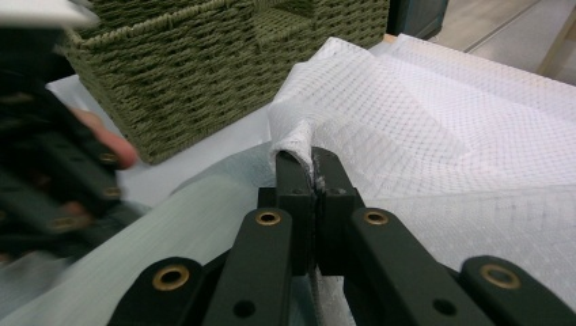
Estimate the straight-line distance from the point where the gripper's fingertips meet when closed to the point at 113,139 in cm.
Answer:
10.8

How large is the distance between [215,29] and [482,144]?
256 mm

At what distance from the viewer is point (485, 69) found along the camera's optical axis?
337 mm

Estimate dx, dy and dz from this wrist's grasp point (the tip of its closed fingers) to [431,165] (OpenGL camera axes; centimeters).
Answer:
(10.2, 0.7, -11.3)

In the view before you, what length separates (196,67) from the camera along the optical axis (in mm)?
262

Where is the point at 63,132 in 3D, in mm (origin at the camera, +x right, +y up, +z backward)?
(-106, 15, -139)

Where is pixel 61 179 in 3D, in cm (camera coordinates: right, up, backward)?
(-10.1, -0.7, -13.1)

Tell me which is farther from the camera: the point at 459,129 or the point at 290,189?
the point at 459,129

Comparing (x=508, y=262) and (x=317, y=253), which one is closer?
(x=508, y=262)

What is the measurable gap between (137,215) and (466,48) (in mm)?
1987

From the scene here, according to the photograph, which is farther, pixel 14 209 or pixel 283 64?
pixel 283 64

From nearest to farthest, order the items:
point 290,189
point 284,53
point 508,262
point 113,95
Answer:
point 508,262 → point 290,189 → point 113,95 → point 284,53

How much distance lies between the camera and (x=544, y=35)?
166.6 cm

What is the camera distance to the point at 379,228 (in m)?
0.070

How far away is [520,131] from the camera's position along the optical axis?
0.267 meters

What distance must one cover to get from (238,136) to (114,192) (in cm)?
17.5

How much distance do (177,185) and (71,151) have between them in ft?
0.431

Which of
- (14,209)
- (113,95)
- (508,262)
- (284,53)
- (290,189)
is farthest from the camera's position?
(284,53)

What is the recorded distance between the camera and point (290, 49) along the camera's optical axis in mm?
320

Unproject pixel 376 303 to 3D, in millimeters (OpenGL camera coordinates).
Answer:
(19, -30, -62)

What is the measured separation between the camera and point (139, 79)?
23.7 centimetres

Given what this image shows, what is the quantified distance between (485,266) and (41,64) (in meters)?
0.170

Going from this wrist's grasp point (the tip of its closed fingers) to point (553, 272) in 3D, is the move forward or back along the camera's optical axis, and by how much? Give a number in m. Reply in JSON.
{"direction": "forward", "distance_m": 0.055}

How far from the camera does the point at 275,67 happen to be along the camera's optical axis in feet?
1.042

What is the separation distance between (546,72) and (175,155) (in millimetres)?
1560

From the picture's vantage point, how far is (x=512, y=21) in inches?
72.58

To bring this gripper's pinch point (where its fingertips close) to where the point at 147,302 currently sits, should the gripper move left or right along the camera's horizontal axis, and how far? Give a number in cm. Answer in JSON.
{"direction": "left", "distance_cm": 3.4}
